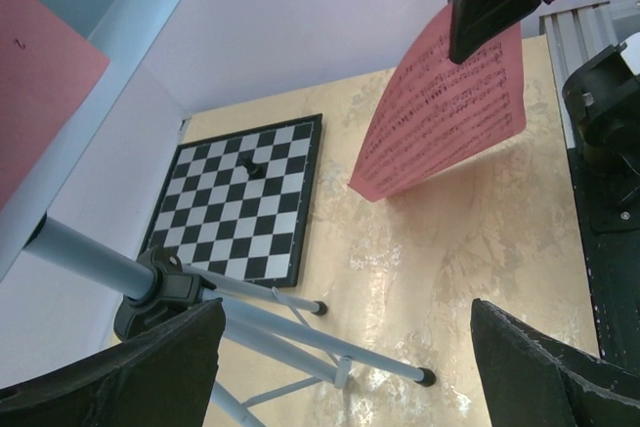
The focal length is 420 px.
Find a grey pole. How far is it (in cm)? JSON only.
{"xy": [59, 244], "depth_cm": 19.2}
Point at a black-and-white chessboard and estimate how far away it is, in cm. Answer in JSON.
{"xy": [229, 217], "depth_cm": 67.8}
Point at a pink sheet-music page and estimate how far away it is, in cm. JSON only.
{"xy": [449, 107], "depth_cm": 41.4}
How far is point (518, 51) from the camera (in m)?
0.380
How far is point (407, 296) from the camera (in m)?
0.534
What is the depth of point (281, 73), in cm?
81.1
